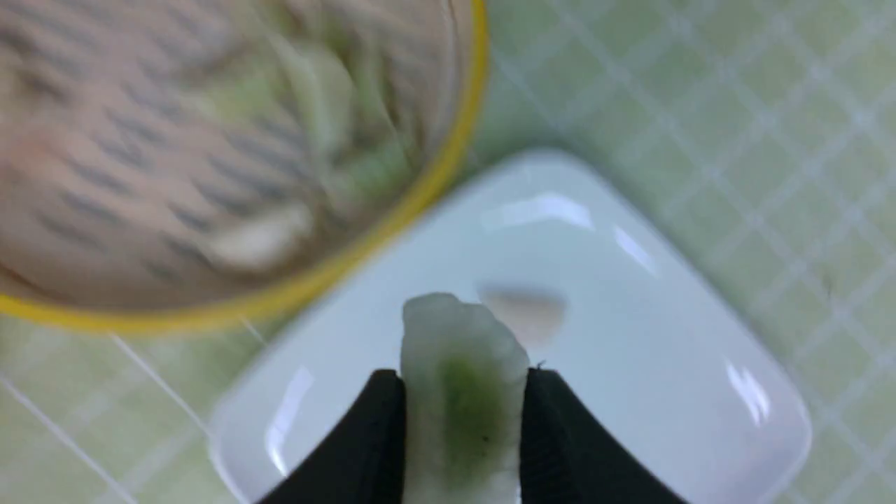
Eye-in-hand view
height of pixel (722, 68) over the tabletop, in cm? 0.0 cm
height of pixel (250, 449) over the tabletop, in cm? 1.6 cm
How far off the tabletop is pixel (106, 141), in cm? 2.5 cm
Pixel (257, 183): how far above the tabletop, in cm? 2.6 cm
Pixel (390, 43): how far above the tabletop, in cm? 3.0 cm
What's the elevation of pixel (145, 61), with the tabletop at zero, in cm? 2.3 cm
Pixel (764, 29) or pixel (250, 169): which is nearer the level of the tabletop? pixel (764, 29)
